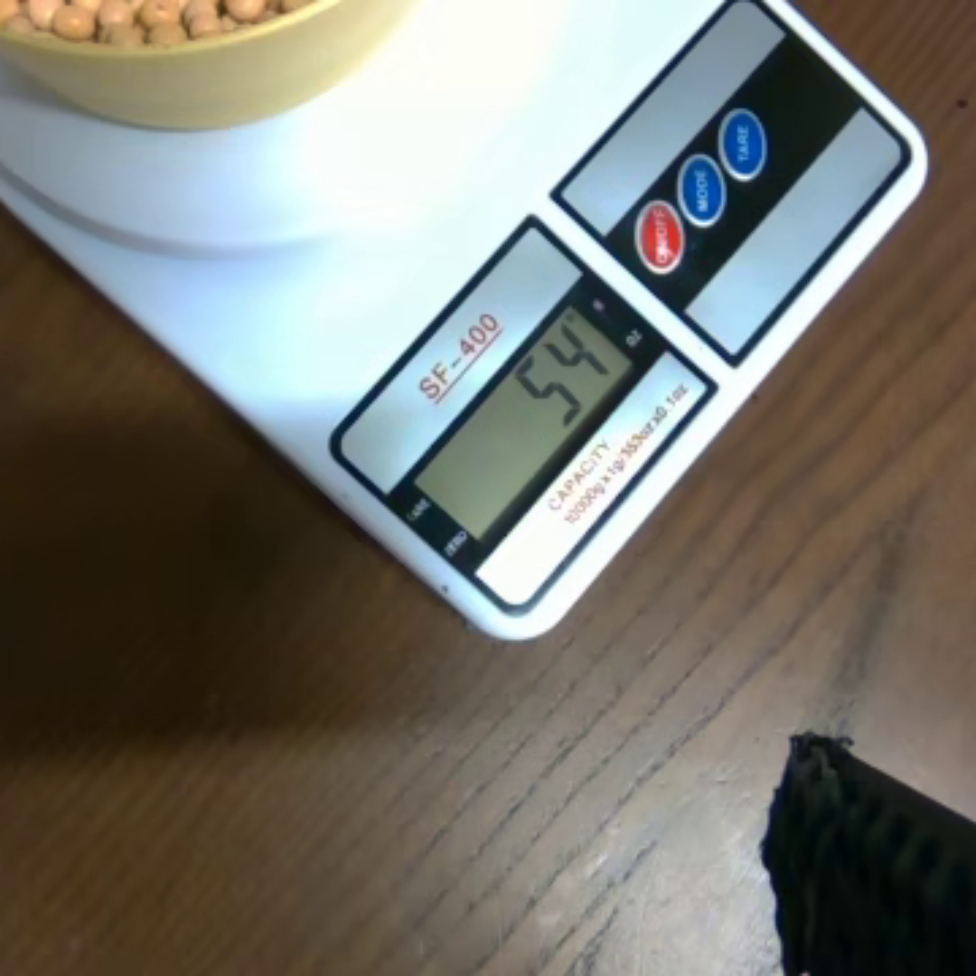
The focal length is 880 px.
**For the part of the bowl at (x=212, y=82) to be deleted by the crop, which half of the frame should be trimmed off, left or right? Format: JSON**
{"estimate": "left"}

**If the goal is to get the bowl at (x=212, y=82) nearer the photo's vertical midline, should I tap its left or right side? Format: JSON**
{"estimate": "left"}

